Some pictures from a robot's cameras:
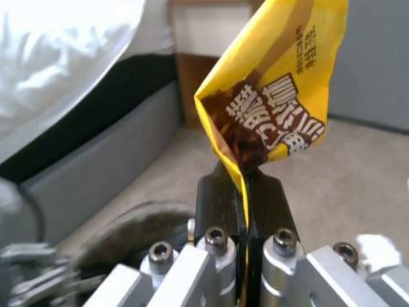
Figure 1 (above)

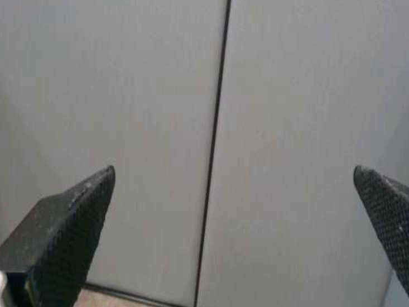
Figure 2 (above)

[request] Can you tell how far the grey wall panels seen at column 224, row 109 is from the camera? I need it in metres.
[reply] approx. 0.504m
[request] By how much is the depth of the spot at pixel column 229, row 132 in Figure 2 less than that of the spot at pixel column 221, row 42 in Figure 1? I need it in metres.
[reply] 0.524m
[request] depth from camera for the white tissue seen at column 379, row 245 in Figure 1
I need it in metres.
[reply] approx. 0.667m
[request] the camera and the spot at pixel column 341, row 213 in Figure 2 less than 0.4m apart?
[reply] no
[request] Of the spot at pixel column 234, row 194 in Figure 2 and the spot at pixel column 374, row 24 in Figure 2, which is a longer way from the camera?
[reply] the spot at pixel column 234, row 194 in Figure 2
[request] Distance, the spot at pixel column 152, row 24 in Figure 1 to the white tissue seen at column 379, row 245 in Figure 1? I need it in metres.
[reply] approx. 0.952m
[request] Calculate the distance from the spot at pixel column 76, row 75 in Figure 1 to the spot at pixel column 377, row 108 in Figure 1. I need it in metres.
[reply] approx. 1.100m
